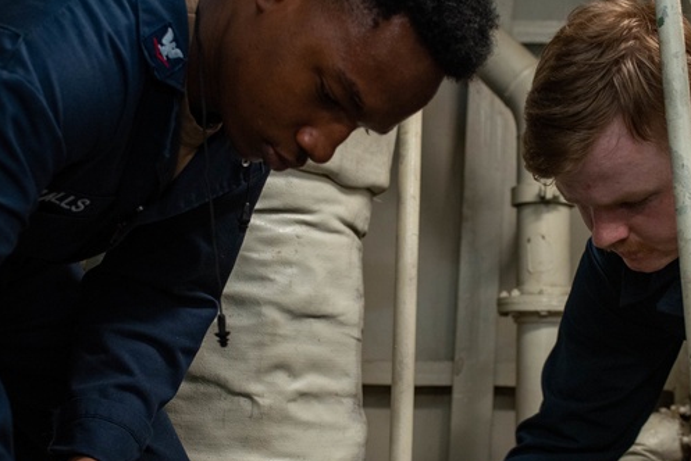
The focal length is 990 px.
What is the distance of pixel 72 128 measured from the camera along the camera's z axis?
2.78 ft

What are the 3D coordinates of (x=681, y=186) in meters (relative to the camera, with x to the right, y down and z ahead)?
(0.26, -0.03, 0.76)

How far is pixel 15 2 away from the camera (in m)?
0.88

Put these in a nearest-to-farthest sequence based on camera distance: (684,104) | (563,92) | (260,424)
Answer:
(684,104)
(563,92)
(260,424)

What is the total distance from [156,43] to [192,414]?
0.69 m

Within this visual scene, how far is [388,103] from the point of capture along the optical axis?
3.09ft

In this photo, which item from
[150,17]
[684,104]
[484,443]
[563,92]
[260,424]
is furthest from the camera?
[484,443]

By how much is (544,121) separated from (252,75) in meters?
0.36

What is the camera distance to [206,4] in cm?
103

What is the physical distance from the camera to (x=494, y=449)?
2253 millimetres

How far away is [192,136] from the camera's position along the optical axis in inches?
43.3

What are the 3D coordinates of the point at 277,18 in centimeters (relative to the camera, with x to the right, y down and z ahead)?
(-6, -20, 95)

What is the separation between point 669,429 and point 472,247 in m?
0.65

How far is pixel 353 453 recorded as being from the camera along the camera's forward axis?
1.54 metres

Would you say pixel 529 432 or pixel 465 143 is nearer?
pixel 529 432

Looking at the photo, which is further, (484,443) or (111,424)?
(484,443)

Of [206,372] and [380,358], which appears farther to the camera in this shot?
[380,358]

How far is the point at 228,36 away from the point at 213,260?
0.32m

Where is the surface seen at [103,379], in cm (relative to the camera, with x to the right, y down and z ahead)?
(-27, 17, 109)

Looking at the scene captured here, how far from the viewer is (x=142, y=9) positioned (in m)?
0.93

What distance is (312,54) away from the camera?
36.6 inches

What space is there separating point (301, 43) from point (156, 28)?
0.13 metres

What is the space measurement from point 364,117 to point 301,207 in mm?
595
